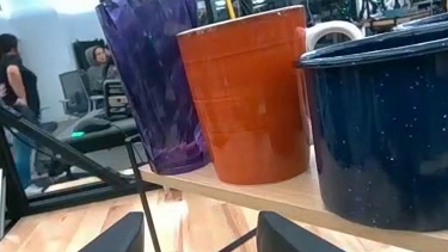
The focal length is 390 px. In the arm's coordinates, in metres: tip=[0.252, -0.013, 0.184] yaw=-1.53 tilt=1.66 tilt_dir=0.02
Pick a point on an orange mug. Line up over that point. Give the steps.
Orange mug: at (240, 51)
Spot straight below the gripper: below the image
Gap right in the image ~ 0.045 m
Gap up in the image ~ 0.169 m
Image right, in the arm's axes = (cos(yaw), sin(yaw)) = (cos(-1.53), sin(-1.53)) = (0.041, -0.999)
Image up, in the arm's axes = (-sin(yaw), cos(yaw)) = (0.999, 0.041)
Move = gap right * image right + gap up * image up = 0.045 * (0.041, -0.999) + 0.169 * (0.999, 0.041) = (0.171, -0.038) m
Target = tip + move = (0.252, -0.013) + (0.171, -0.038) = (0.423, -0.051) m
Length of the move = sqrt(0.171**2 + (-0.038)**2) = 0.175 m
Lined up already (within 0.02 m)? 0.175 >= 0.02, so no
